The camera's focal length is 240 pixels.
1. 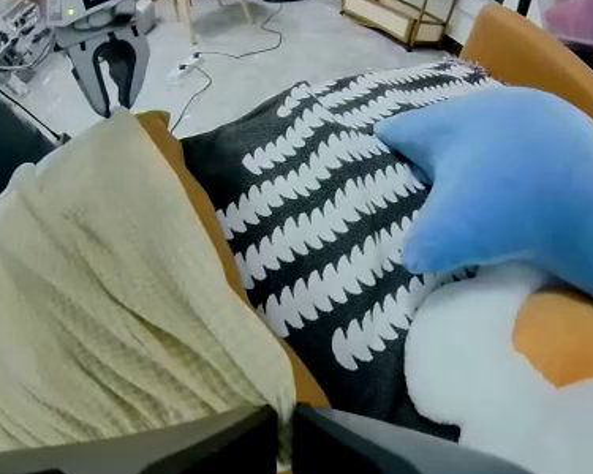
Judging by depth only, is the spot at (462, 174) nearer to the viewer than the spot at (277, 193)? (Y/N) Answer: Y
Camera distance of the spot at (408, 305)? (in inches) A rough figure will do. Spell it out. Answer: Nine inches
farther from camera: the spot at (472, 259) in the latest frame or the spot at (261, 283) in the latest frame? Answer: The spot at (261, 283) in the latest frame
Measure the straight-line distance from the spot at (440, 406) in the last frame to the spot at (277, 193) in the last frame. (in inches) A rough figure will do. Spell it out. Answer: Eleven inches
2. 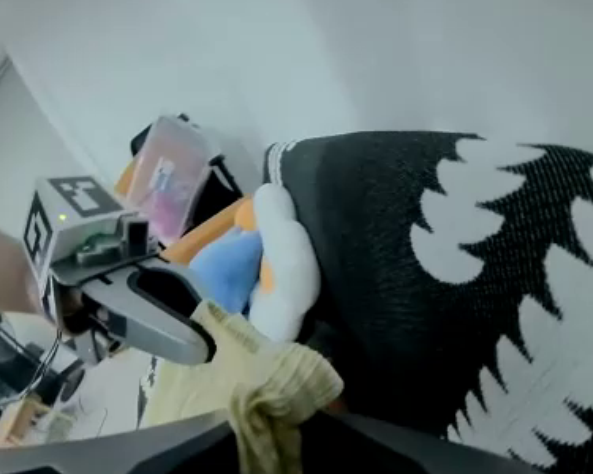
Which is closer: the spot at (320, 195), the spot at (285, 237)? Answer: The spot at (320, 195)
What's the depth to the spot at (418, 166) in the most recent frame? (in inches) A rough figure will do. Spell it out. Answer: Five inches
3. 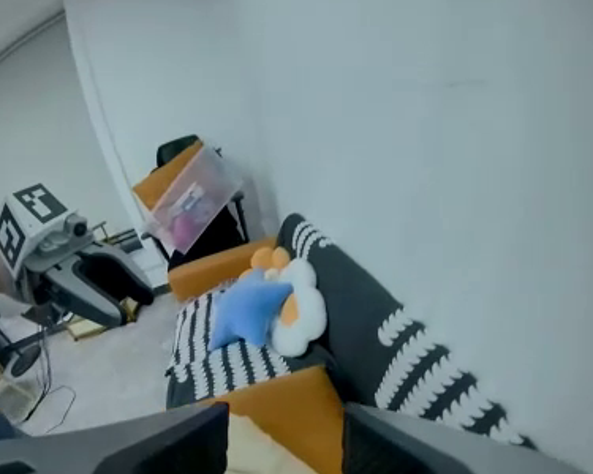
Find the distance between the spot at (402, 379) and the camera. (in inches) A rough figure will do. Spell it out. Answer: Thirteen inches
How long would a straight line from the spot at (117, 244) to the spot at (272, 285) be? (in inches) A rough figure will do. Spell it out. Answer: Sixty-five inches
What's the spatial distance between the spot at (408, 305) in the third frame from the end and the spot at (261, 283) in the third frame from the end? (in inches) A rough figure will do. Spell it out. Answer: Six inches
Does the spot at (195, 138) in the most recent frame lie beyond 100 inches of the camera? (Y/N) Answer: N
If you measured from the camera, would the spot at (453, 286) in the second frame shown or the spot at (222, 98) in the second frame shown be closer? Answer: The spot at (453, 286) in the second frame shown
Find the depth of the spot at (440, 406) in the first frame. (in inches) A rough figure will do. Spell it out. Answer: Six inches
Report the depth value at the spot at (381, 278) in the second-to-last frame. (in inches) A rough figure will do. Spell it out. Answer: Seven inches
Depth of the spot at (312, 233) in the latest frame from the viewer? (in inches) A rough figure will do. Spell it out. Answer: Thirty-three inches
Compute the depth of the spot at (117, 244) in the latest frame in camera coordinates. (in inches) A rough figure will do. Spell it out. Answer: Sixty-six inches
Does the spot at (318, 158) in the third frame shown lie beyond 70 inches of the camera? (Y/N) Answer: N
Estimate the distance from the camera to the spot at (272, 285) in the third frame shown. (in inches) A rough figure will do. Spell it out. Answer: Thirty-one inches
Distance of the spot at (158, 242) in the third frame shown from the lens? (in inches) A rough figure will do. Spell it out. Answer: Fifty-five inches
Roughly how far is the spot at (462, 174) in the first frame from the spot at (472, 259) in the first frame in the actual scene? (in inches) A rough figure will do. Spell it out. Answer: Three inches
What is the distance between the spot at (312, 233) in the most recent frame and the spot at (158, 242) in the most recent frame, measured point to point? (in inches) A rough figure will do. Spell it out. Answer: Forty-three inches
